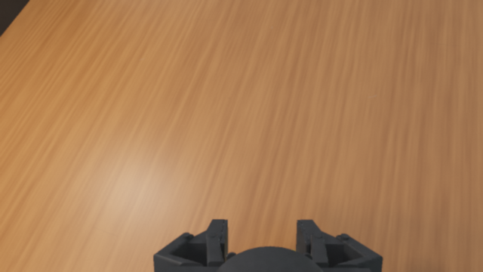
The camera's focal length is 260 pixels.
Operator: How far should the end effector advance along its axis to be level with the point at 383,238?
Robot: 53 mm
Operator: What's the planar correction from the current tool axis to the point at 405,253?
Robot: 127 mm to the right; 43 mm down
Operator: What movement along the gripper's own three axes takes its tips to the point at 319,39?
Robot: 82 mm to the right; 159 mm up; 187 mm forward
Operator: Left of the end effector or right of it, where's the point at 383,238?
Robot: right
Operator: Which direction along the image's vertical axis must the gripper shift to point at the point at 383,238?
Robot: down
